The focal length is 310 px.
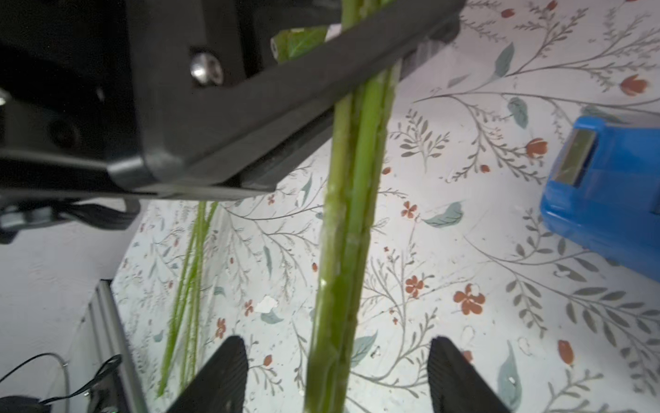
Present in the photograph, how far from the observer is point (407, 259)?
0.728ft

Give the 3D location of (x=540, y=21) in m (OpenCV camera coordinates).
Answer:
(0.144, -0.117, 0.200)

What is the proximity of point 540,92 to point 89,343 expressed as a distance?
2.411 ft

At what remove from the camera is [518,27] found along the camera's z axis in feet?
0.69

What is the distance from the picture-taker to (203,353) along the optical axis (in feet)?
1.15

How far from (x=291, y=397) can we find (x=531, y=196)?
220 mm

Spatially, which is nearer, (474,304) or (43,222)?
(43,222)

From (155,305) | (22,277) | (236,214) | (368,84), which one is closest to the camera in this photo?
(368,84)

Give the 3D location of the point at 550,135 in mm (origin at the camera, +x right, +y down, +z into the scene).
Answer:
(132, -40, 181)

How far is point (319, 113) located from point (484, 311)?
0.529 feet

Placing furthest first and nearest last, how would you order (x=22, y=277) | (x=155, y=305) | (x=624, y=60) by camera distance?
(x=22, y=277), (x=155, y=305), (x=624, y=60)

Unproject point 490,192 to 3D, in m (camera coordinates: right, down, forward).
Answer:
(0.102, -0.009, 0.196)

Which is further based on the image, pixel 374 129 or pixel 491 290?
pixel 491 290

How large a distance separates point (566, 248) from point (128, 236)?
712mm

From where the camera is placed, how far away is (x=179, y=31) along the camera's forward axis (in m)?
0.06

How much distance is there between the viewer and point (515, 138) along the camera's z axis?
19.4cm

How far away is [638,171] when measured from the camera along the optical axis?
0.12 meters

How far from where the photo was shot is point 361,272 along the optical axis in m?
0.09

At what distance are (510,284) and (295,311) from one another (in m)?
0.17

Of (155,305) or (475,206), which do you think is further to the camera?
(155,305)

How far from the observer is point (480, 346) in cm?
18.0

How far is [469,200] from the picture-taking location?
20.3 centimetres

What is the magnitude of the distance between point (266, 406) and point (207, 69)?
275 millimetres
